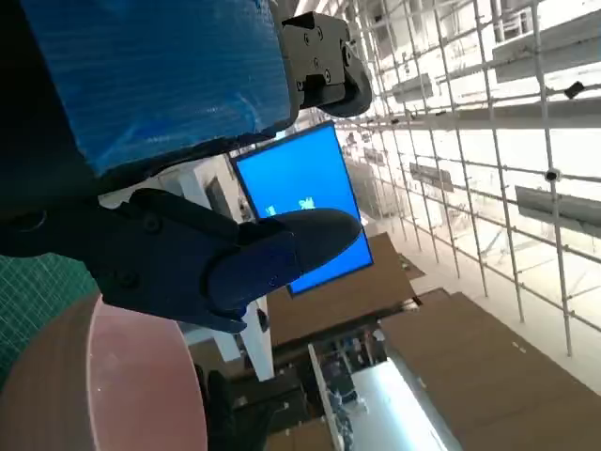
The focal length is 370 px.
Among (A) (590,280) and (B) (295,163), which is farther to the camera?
(A) (590,280)

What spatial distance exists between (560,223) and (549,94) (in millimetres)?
997

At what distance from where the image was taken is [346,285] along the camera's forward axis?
3.36 meters

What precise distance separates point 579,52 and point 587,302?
1.89 metres

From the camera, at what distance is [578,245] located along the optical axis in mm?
2871

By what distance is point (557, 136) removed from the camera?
275.1 cm

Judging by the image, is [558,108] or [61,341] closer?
[61,341]

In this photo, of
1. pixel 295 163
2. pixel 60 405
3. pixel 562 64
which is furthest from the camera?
pixel 562 64

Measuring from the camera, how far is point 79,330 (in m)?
0.21

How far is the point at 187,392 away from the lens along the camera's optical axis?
14.44 inches

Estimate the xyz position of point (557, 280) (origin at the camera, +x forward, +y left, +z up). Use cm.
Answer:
(317.1, -224.4, -45.8)

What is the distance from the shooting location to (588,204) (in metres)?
2.64

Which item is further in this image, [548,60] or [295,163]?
[548,60]

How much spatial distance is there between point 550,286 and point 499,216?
0.80m

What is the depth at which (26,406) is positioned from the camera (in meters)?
0.20

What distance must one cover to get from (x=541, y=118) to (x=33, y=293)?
3261 millimetres

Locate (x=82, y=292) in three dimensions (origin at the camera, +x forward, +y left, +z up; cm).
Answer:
(39.2, 23.3, -6.9)

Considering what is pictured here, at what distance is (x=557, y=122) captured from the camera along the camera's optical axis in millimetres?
2596

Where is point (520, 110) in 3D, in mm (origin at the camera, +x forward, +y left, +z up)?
(2899, -1760, 933)

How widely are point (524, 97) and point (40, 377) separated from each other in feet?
11.43

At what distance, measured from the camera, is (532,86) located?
2.79 metres

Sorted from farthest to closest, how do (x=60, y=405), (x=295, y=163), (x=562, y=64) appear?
(x=562, y=64), (x=295, y=163), (x=60, y=405)

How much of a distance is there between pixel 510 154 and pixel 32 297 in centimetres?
372.4
